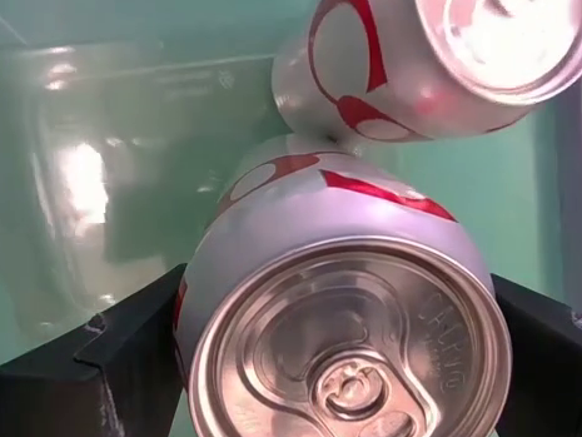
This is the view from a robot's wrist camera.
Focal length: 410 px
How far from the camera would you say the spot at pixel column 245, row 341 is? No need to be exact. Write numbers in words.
seven centimetres
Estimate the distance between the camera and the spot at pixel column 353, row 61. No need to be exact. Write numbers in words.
ten centimetres
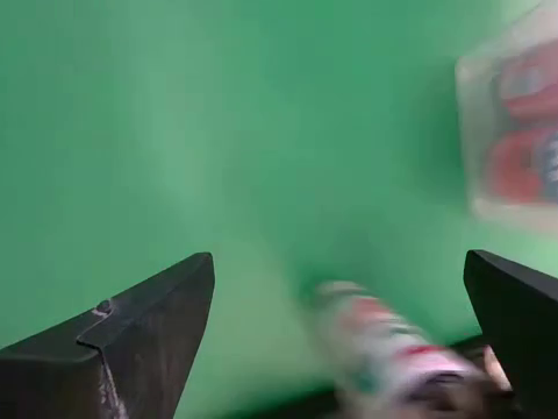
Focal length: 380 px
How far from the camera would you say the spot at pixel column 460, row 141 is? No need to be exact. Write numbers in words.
thirty-one centimetres
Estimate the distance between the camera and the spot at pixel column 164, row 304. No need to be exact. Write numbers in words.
eight centimetres
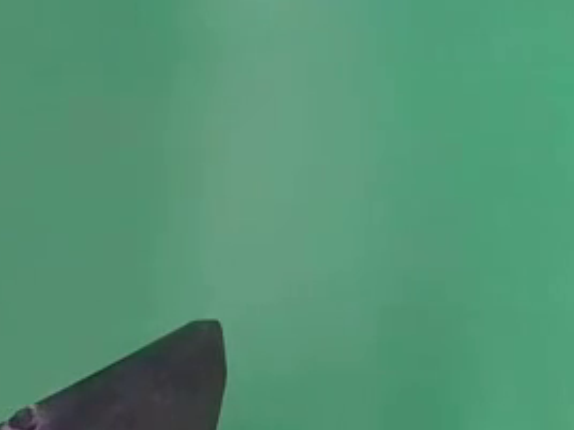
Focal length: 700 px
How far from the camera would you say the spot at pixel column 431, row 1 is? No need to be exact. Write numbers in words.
twenty-four centimetres
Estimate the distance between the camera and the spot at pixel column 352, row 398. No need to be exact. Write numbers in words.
twenty centimetres
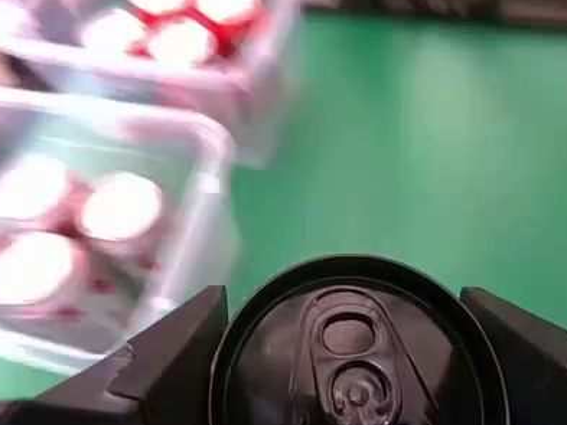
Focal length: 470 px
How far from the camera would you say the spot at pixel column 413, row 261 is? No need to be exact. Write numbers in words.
forty-two centimetres
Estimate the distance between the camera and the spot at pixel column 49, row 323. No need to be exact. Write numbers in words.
thirty-three centimetres
